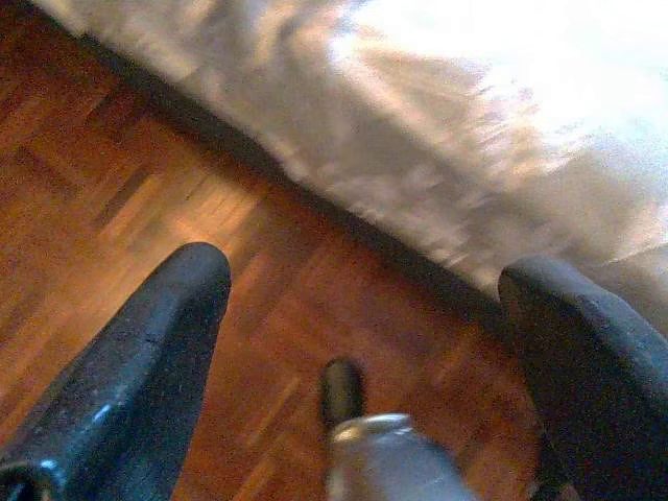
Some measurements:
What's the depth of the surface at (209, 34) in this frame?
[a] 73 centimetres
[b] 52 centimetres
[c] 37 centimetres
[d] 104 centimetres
[c]
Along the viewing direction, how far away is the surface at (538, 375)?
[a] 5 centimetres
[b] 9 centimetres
[b]
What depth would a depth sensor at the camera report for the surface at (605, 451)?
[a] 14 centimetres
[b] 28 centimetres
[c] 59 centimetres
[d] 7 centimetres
[d]
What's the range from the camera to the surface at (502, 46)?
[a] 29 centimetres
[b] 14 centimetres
[a]
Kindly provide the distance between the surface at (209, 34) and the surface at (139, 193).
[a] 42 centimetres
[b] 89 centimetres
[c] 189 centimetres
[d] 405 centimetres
[a]
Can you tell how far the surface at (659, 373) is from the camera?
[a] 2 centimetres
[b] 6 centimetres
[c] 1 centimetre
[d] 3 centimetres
[b]
